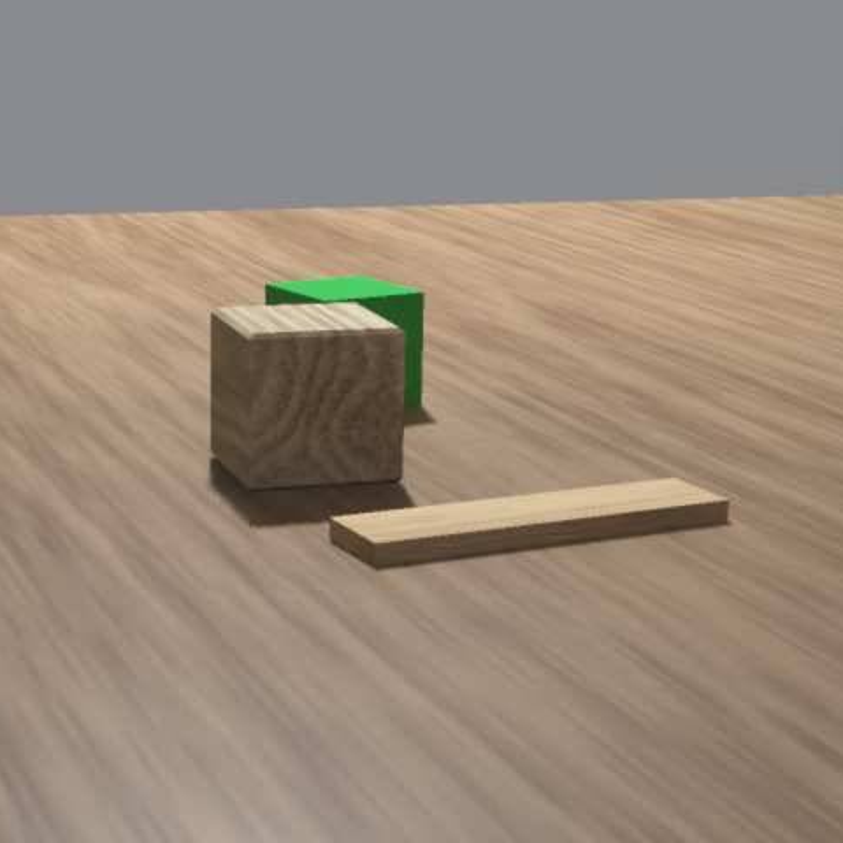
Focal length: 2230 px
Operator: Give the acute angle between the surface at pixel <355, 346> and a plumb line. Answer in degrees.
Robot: 0°.
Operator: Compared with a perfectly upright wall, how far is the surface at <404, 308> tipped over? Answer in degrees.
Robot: 0°.
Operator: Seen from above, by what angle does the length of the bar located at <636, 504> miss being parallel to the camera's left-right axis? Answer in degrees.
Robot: 27°.
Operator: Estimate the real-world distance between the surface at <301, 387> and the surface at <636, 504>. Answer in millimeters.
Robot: 94 mm.
